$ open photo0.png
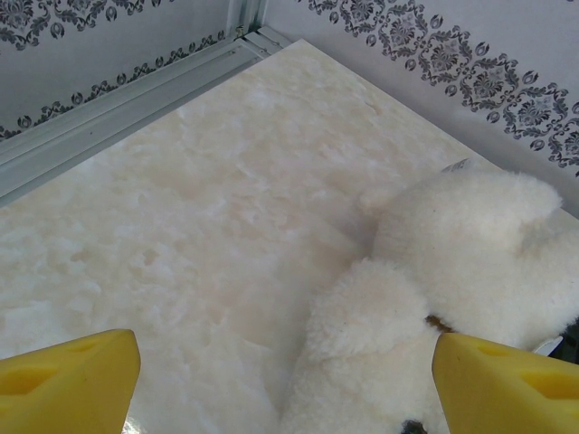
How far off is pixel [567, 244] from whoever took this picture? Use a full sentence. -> The camera sees pixel [567, 244] at a depth of 211 mm.
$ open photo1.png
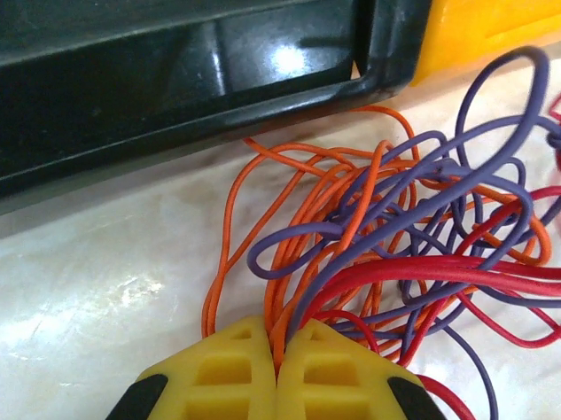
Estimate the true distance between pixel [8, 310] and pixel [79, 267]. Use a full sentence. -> Between pixel [8, 310] and pixel [79, 267], the distance is 19 mm.
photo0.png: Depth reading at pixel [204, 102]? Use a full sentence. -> Pixel [204, 102] sits 385 mm from the camera.
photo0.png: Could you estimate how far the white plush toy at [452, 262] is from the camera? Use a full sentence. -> Judging by eye, the white plush toy at [452, 262] is 213 mm from the camera.
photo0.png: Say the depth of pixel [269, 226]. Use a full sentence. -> Judging by eye, pixel [269, 226] is 317 mm from the camera.
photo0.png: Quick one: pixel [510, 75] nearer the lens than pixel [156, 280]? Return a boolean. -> false
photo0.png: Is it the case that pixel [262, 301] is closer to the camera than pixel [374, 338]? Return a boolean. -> false
